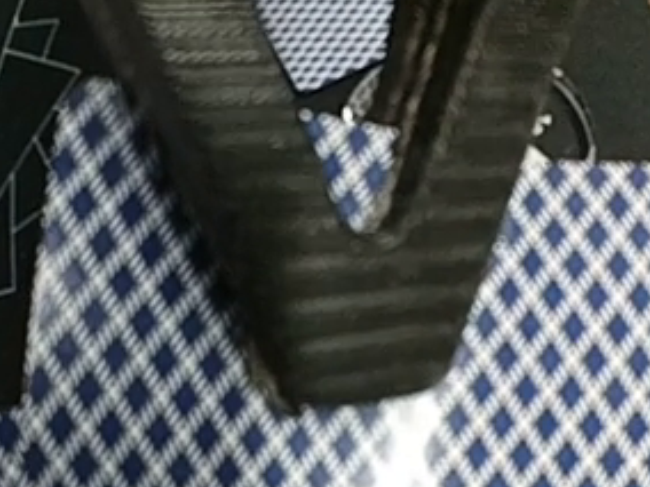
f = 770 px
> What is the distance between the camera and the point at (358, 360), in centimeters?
6.2 cm.
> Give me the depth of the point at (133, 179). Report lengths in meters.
0.062 m.
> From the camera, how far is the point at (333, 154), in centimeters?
6.4 cm.
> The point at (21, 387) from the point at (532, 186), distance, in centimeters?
15.5 cm.
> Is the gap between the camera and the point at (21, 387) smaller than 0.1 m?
No.
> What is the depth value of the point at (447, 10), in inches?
2.7 in.
